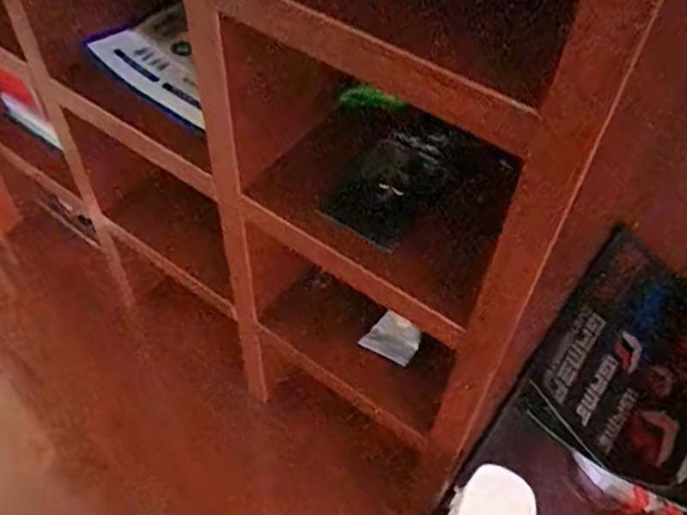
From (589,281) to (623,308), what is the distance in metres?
0.035

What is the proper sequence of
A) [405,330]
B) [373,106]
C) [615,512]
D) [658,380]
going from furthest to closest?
[658,380] → [615,512] → [405,330] → [373,106]

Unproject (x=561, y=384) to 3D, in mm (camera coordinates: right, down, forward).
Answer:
(164, 96, 487)

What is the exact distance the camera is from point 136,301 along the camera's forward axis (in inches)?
22.17

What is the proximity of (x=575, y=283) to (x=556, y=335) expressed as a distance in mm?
55

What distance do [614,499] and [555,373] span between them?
3.70 inches

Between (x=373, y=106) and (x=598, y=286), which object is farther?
(x=598, y=286)

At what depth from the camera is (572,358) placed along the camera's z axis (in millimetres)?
502

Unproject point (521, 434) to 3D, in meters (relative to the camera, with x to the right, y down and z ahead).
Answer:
(0.129, 0.128, 0.468)

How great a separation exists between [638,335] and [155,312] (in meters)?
0.406

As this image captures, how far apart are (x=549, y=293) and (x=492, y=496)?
8.77 inches

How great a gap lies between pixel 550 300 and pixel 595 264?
0.065 metres

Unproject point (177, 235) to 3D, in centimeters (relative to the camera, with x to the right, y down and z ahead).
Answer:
(-13.1, -1.7, 51.1)

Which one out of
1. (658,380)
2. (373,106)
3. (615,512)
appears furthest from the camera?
(658,380)

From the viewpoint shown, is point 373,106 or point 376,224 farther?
point 376,224

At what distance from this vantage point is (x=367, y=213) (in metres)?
0.393

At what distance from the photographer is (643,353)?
51.9 cm

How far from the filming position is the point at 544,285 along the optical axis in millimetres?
520

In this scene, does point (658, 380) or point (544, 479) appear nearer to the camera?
point (544, 479)

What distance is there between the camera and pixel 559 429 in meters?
0.474

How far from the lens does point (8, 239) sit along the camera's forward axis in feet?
1.896

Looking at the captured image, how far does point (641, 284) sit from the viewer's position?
1.805 ft

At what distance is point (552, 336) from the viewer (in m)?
0.504
